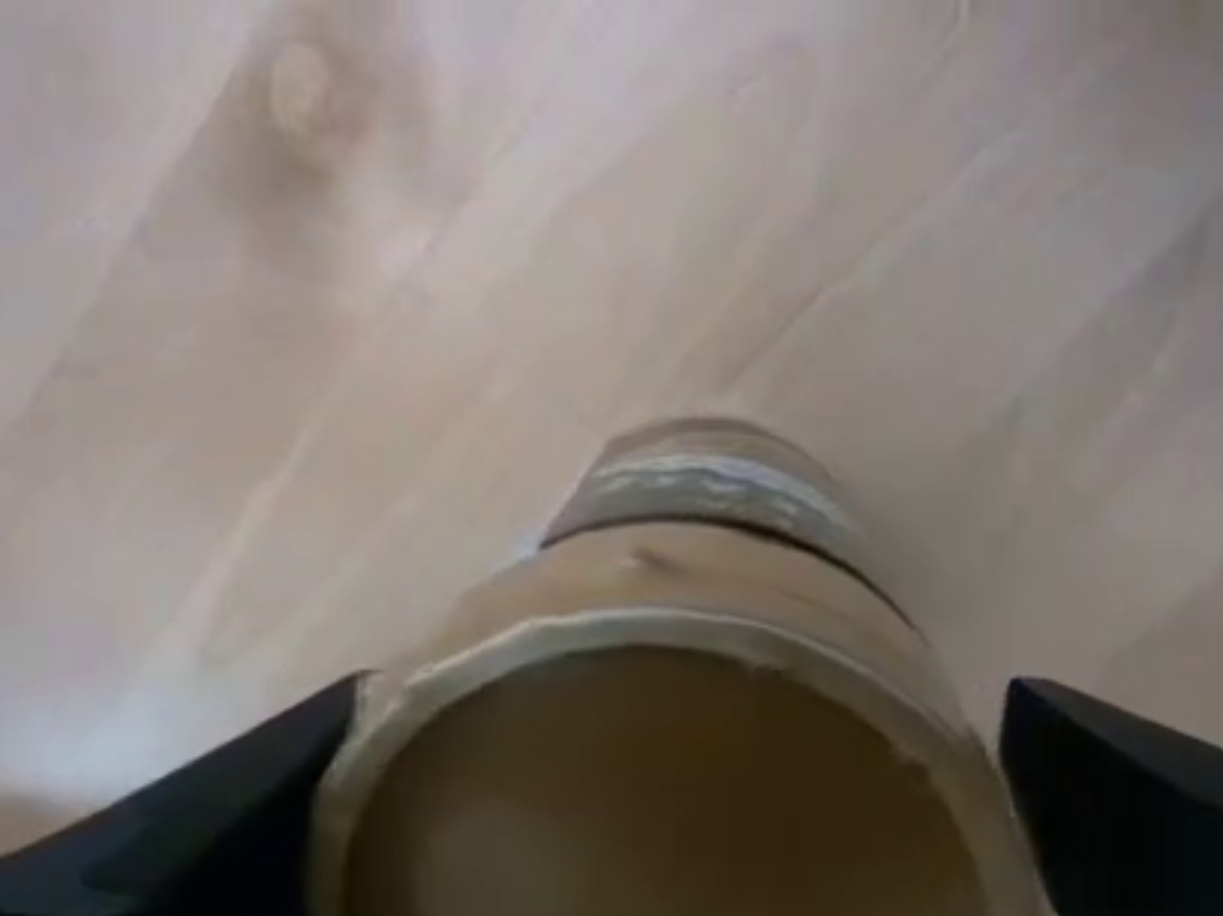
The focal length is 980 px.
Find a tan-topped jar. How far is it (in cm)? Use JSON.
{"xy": [665, 872], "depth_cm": 7.8}
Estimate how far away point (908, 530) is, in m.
0.175
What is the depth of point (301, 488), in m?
0.189
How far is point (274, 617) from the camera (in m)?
0.198
